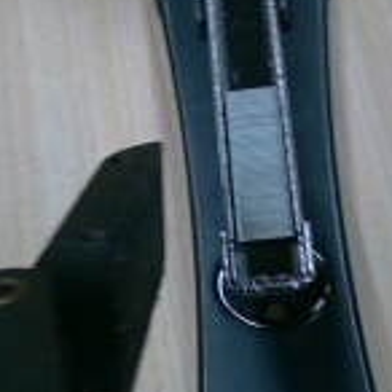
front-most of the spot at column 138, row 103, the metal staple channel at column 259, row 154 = metal staple channel at column 259, row 154
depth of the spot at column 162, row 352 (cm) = 16.2
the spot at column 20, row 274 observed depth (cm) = 7.4
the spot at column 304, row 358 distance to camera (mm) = 143
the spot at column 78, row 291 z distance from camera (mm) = 76
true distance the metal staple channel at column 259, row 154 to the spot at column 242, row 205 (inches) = 0.5
